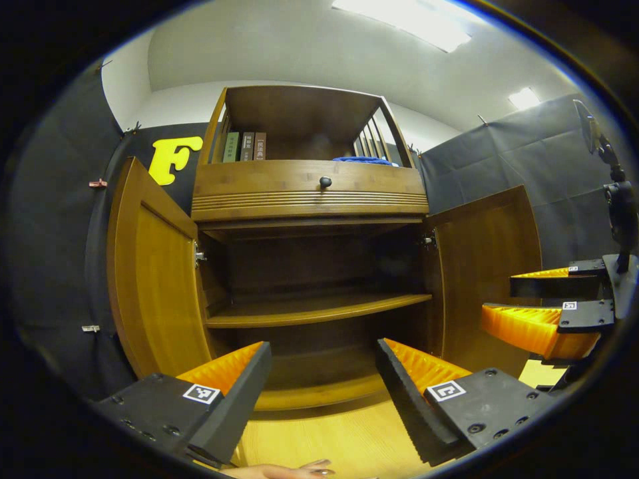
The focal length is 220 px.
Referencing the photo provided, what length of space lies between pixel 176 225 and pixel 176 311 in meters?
0.135

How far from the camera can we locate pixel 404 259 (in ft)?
1.973

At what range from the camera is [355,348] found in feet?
2.539

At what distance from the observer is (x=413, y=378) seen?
0.080 m

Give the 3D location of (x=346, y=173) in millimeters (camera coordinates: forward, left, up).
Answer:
(463, -62, 172)

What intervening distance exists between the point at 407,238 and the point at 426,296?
0.202 meters

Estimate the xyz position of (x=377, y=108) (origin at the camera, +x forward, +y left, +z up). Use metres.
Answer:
(0.699, -0.239, 0.617)

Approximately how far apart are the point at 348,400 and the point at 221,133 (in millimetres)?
992

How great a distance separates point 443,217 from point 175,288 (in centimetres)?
53.0

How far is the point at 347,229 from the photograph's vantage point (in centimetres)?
54.4

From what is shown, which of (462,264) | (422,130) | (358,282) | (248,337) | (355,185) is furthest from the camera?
(422,130)

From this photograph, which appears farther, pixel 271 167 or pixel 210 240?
pixel 210 240

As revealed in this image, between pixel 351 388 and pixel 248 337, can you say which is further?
pixel 248 337

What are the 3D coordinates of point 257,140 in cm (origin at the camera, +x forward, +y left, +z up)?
(69.9, 23.1, 42.3)

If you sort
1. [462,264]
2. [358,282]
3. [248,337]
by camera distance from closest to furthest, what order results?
[462,264] → [248,337] → [358,282]

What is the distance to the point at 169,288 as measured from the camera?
0.210 metres

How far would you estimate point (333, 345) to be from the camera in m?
0.761

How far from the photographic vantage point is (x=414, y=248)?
1.789 ft

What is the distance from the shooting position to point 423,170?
4.664ft

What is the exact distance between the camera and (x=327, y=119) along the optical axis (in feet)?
2.537

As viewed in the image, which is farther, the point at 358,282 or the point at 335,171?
the point at 358,282

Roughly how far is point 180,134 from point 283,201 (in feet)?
3.203

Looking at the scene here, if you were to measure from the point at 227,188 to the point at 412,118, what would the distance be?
263.4 centimetres
